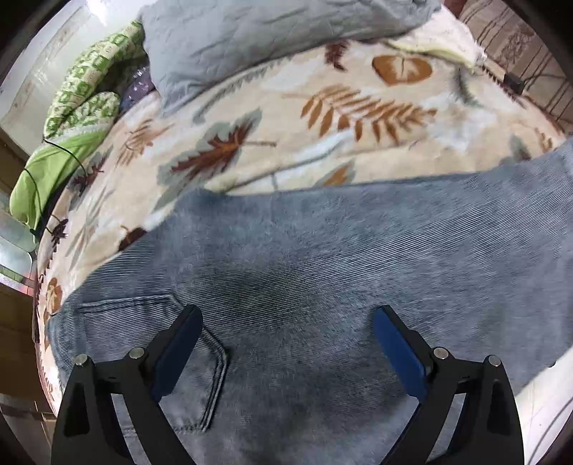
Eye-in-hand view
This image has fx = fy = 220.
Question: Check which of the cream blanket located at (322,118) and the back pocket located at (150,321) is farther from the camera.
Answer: The cream blanket, I'd say.

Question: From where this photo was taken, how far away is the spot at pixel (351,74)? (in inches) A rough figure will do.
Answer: Its depth is about 9 inches.

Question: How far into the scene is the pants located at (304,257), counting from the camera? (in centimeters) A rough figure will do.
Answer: I'd say 13 centimeters.

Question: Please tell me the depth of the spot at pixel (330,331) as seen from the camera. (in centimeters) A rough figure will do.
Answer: Around 11 centimeters.

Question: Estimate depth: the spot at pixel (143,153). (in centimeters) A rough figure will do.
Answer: I'd estimate 28 centimeters.

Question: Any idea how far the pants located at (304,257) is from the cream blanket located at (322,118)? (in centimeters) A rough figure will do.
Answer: Best guess: 16 centimeters.

